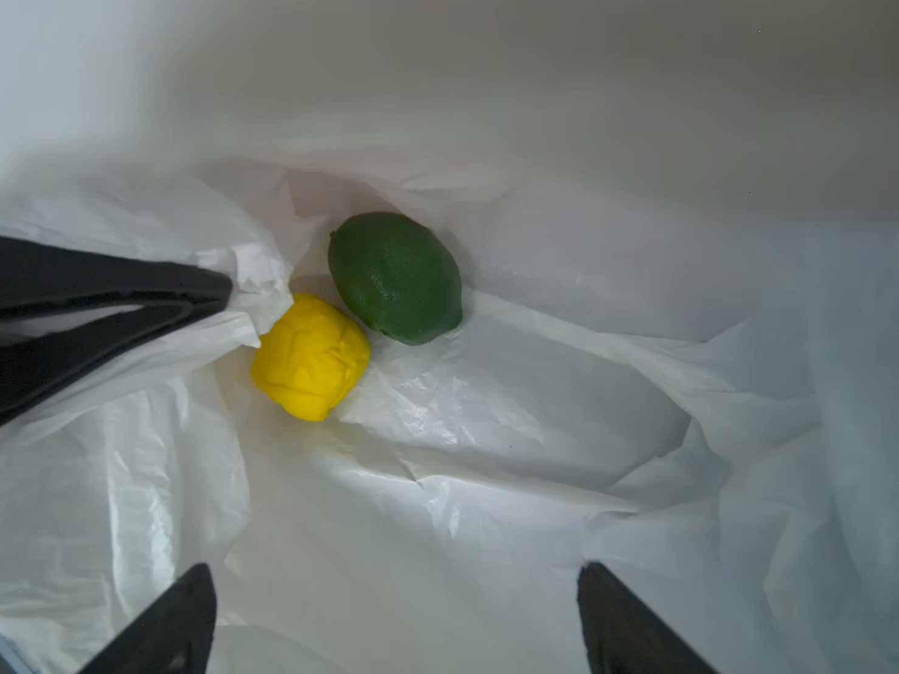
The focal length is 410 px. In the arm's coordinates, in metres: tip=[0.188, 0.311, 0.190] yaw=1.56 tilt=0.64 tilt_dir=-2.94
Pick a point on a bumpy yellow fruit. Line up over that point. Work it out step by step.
Bumpy yellow fruit: pixel (309, 365)
Going straight down, the gripper lands at: (442, 485)
Gap right in the picture ≈ -0.073 m
Gap up in the picture ≈ 0.067 m
Picture right, in the arm's axes = (cos(yaw), sin(yaw)) = (cos(1.56), sin(1.56)) = (0.011, 1.000)
Picture up, in the arm's axes = (-sin(yaw), cos(yaw)) = (-1.000, 0.011)
Move = gap right · picture right + gap up · picture up = -0.073 · (0.011, 1.000) + 0.067 · (-1.000, 0.011) = (-0.068, -0.072) m
Goal = tip + move = (0.188, 0.311) + (-0.068, -0.072) = (0.120, 0.239) m
Distance to move = √((-0.068)² + (-0.072)²) = 0.099 m
Lined up before the move (within 0.02 m)? 0.099 ≥ 0.02, so no
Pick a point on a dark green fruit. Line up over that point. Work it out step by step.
Dark green fruit: pixel (395, 271)
Going straight down, the gripper lands at: (442, 485)
Gap right in the picture ≈ -0.021 m
Gap up in the picture ≈ 0.113 m
Picture right, in the arm's axes = (cos(yaw), sin(yaw)) = (cos(1.56), sin(1.56)) = (0.011, 1.000)
Picture up, in the arm's axes = (-sin(yaw), cos(yaw)) = (-1.000, 0.011)
Move = gap right · picture right + gap up · picture up = -0.021 · (0.011, 1.000) + 0.113 · (-1.000, 0.011) = (-0.113, -0.020) m
Goal = tip + move = (0.188, 0.311) + (-0.113, -0.020) = (0.075, 0.291) m
Distance to move = √((-0.113)² + (-0.020)²) = 0.115 m
Lined up before the move (within 0.02 m)? 0.115 ≥ 0.02, so no
